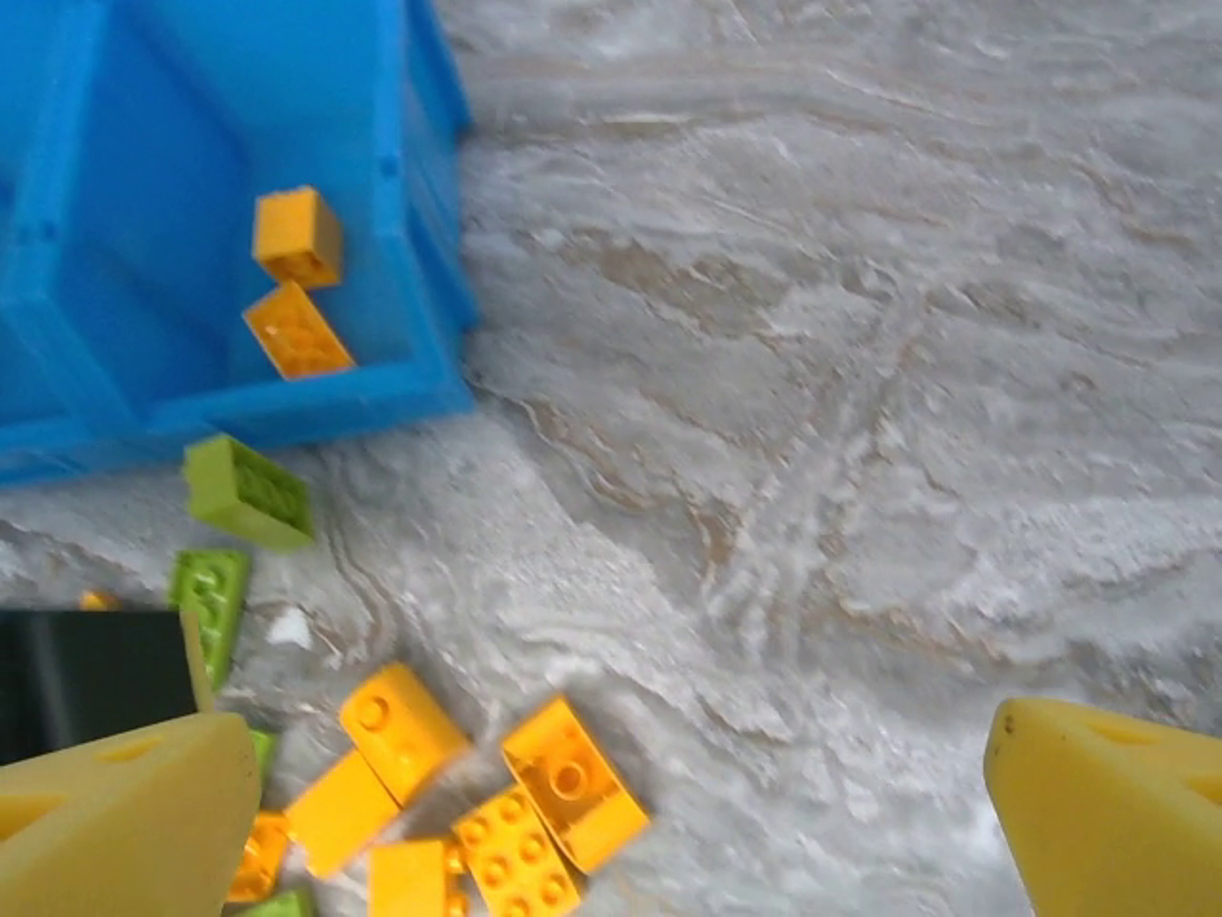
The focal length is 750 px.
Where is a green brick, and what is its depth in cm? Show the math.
Pixel: (243, 495)
Edges: (233, 534), (266, 459)
Apparent size = sqrt((266 - 233)**2 + (534 - 459)**2) = 82 px
True size ~ 3.5 cm
Depth = focal length * true size / apparent size = 750 * 3.5 / 82 = 32.0 cm
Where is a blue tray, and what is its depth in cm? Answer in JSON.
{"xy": [155, 113], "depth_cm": 36.4}
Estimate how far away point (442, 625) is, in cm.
33.4
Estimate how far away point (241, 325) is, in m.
0.40
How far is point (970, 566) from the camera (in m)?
0.31
